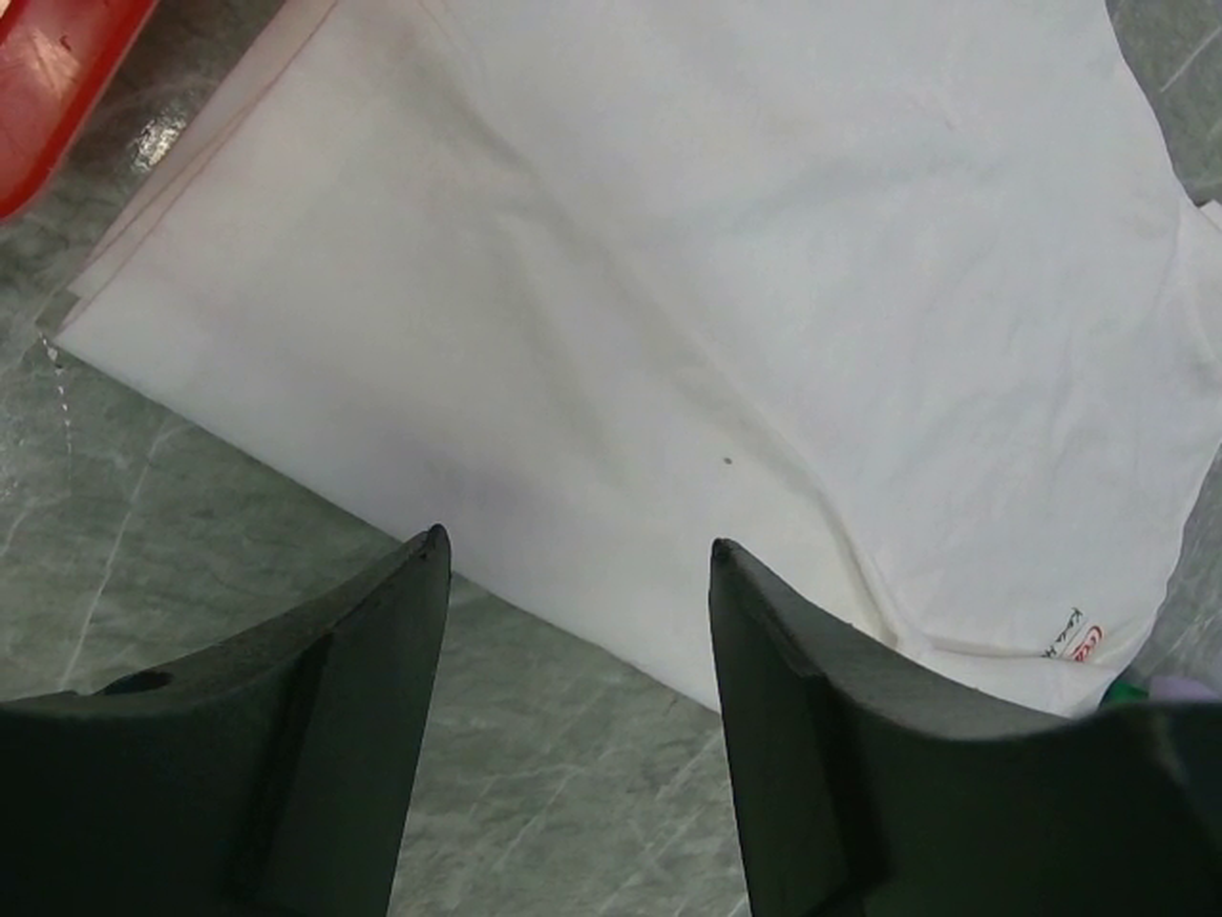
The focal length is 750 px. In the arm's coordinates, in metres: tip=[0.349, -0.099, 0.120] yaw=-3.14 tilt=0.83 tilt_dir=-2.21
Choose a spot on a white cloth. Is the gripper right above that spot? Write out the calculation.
White cloth: pixel (837, 285)
Going straight down, the gripper lands at: (408, 448)
Offset right in the image ≈ 0.183 m
Offset up in the image ≈ 0.051 m
Image right, in the arm's axes = (cos(yaw), sin(yaw)) = (cos(-3.14), sin(-3.14)) = (-1.000, -0.002)
Image up, in the arm's axes = (-sin(yaw), cos(yaw)) = (0.002, -1.000)
Move = offset right × image right + offset up × image up = 0.183 × (-1.000, -0.002) + 0.051 × (0.002, -1.000) = (-0.183, -0.051) m
Target = tip + move = (0.349, -0.099) + (-0.183, -0.051) = (0.166, -0.150) m
Length of the move = √((-0.183)² + (-0.051)²) = 0.190 m
Lined up (within 0.02 m)? 0.190 ≥ 0.02, so no
